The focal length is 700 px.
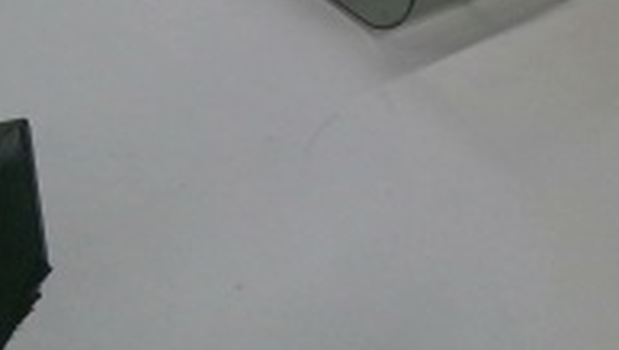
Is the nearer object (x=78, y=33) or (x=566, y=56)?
(x=78, y=33)

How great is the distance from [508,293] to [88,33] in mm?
147

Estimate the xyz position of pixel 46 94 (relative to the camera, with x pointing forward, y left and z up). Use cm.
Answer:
(19.4, 7.4, 2.3)

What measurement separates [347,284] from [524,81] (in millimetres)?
128

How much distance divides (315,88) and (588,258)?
0.318 ft

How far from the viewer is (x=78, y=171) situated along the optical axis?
0.177m

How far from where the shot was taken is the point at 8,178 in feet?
0.263

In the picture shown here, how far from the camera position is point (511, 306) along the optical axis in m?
0.181

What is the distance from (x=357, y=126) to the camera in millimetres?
218

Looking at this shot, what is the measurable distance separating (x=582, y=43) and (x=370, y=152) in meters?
0.138

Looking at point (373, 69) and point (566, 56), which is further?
point (566, 56)

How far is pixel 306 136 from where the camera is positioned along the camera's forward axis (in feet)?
0.684

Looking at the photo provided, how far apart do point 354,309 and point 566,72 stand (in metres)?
0.156

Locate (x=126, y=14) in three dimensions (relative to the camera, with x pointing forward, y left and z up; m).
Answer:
(0.230, 0.061, 0.054)

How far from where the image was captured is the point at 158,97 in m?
0.204

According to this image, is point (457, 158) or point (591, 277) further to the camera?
point (457, 158)

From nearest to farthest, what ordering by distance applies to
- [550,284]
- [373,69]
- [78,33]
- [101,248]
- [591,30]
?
[101,248], [550,284], [78,33], [373,69], [591,30]

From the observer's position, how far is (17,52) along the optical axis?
203mm

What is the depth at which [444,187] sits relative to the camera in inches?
8.16

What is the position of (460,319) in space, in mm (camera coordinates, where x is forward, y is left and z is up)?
(174, -37, -35)

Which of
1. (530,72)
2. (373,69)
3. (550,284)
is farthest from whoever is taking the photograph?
(530,72)

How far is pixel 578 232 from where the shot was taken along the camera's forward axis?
207 millimetres

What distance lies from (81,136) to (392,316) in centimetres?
9.4
